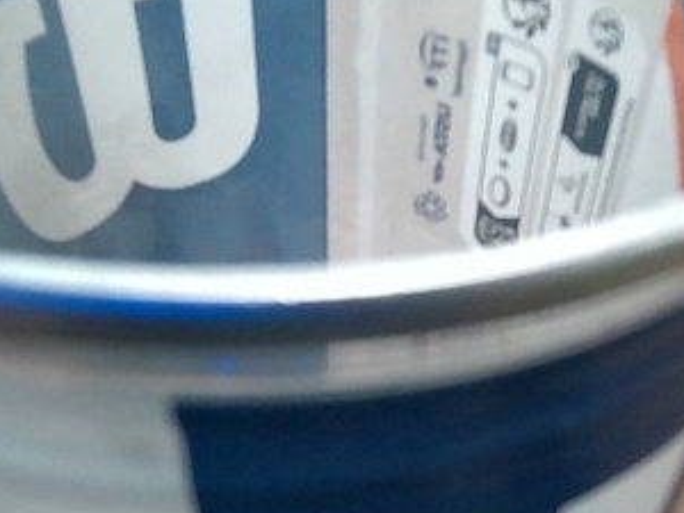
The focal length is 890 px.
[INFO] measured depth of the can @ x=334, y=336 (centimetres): 6.2
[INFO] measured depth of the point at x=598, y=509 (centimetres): 7.9
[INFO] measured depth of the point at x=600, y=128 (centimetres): 14.1
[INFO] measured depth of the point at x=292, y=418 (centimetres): 6.5
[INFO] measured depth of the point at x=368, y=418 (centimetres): 6.5
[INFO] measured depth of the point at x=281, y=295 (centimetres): 6.2
